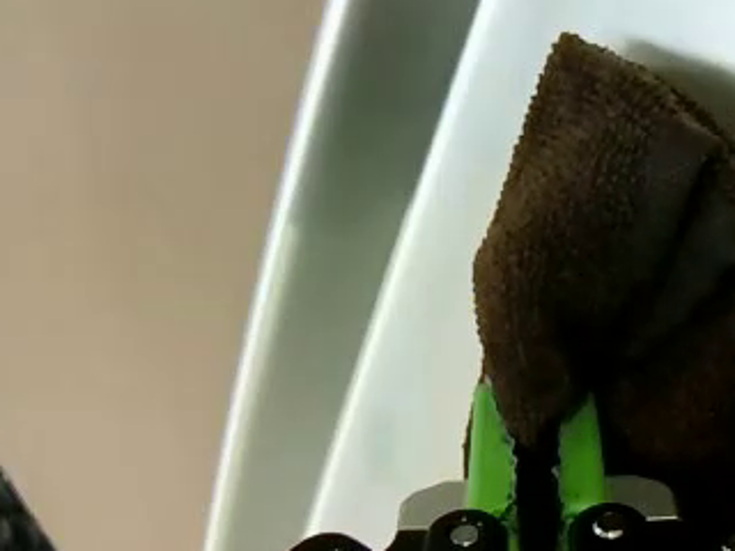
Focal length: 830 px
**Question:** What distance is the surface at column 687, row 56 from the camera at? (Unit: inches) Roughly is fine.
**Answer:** around 5 inches

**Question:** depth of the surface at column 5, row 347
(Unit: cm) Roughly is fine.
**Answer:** around 39 centimeters

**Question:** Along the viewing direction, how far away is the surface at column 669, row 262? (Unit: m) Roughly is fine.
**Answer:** around 0.12 meters

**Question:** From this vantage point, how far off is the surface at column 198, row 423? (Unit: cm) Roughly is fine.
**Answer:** around 26 centimeters

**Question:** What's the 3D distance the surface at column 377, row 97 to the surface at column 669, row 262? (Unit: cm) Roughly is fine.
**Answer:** around 7 centimeters

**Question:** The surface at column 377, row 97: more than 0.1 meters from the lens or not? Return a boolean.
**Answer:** true

